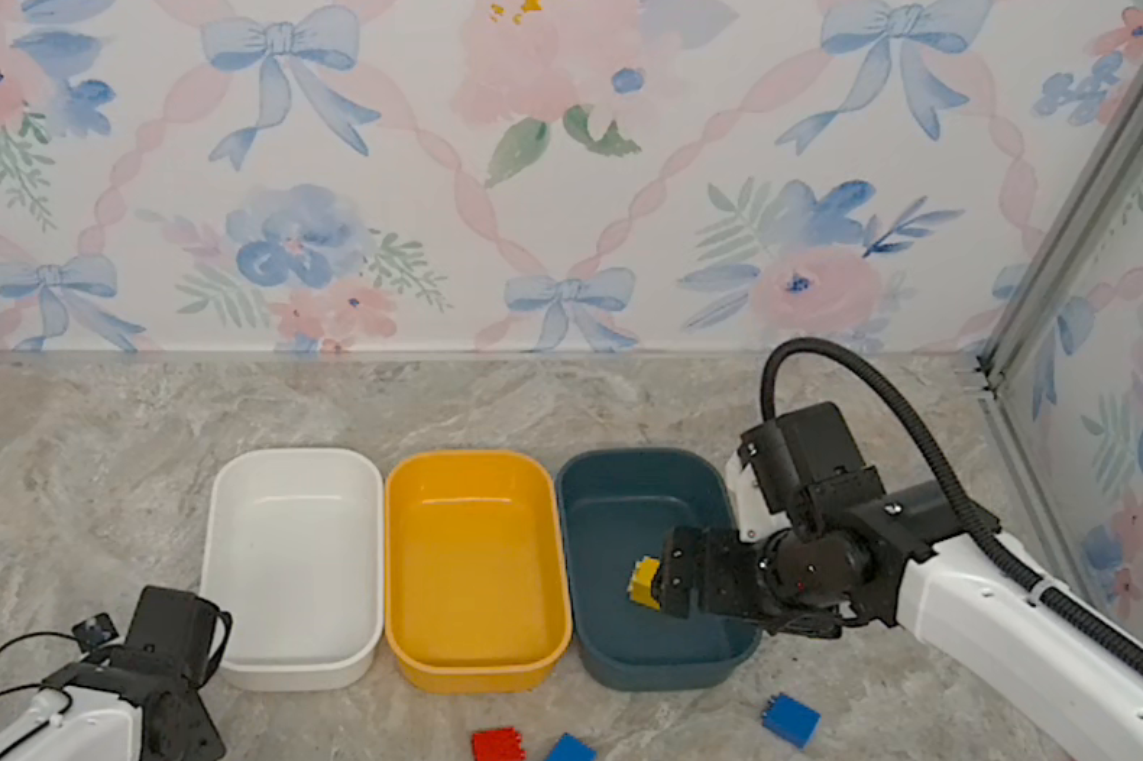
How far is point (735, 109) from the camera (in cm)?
103.4
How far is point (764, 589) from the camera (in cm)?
75.0
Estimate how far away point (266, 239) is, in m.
1.142
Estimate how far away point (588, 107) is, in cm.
103.6
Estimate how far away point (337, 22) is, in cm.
96.3
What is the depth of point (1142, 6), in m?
0.948
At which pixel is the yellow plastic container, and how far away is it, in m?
(478, 551), 1.064 m
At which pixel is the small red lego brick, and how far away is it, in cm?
(495, 751), 93.7 cm
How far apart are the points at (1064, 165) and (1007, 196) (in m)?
0.055
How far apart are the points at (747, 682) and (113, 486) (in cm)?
65.4
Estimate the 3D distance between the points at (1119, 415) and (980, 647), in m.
0.664
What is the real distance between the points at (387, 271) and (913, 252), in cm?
56.5
